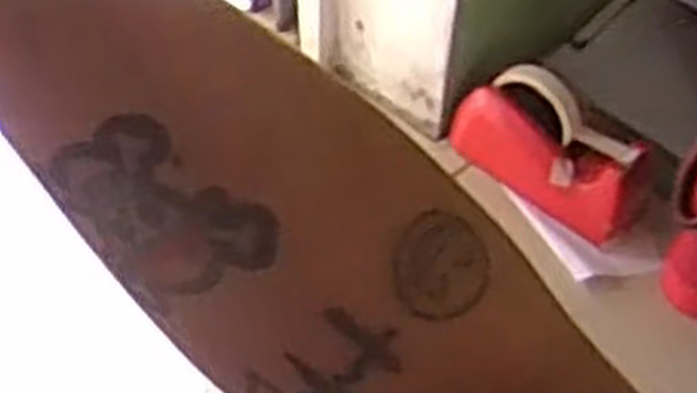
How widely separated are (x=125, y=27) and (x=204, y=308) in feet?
0.243

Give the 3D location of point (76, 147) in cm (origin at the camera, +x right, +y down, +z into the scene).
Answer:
(-6.6, -1.2, 28.7)

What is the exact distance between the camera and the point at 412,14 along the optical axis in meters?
1.115

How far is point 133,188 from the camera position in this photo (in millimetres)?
287

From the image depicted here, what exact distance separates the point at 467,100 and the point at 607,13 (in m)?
0.253

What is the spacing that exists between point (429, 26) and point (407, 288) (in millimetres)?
841

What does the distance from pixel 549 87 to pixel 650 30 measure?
0.931ft

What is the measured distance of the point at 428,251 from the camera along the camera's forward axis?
293mm

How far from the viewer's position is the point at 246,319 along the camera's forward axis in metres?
0.297

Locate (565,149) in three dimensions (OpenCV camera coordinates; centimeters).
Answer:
(20.4, -4.5, 113.0)

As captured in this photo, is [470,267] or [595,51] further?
[595,51]

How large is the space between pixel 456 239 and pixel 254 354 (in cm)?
5.9

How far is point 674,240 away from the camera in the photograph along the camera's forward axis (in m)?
1.118

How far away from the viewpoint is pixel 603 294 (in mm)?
1113

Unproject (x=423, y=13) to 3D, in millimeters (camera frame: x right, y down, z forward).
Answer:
(69, -169, 1105)

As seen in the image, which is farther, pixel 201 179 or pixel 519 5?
pixel 519 5

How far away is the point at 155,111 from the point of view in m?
0.279

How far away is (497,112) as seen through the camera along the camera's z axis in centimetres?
117.1

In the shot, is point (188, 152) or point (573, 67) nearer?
point (188, 152)

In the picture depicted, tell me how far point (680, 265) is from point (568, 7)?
1.099ft

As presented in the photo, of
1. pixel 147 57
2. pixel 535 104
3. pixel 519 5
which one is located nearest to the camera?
pixel 147 57

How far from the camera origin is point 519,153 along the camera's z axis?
116.4 centimetres

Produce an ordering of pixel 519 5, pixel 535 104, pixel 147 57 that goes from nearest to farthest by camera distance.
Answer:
pixel 147 57
pixel 535 104
pixel 519 5
